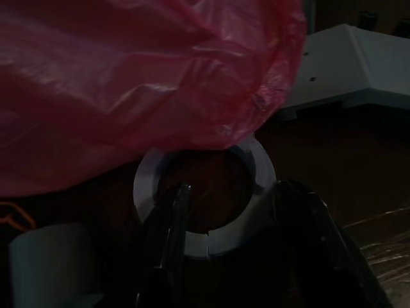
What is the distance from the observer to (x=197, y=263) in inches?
4.01

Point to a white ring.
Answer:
[246, 211]

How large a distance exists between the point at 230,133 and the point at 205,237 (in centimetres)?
4.1

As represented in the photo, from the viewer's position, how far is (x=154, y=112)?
9.0 centimetres

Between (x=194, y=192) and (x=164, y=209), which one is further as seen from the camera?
(x=194, y=192)

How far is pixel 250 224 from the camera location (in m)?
0.100

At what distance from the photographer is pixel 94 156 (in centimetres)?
11.3

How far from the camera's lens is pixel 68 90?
7.8 centimetres

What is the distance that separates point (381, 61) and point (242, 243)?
109mm

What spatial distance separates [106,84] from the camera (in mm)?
82

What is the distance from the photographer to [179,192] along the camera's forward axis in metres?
0.092

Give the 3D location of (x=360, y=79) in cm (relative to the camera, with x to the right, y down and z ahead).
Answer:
(7.1, -3.4, 12.1)

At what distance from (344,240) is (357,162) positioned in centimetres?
6.4

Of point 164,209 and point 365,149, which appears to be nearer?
point 164,209

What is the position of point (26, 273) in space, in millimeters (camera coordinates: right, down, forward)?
(-62, 41, 89)

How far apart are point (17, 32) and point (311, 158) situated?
0.392 ft

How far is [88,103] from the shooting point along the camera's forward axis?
3.18 inches
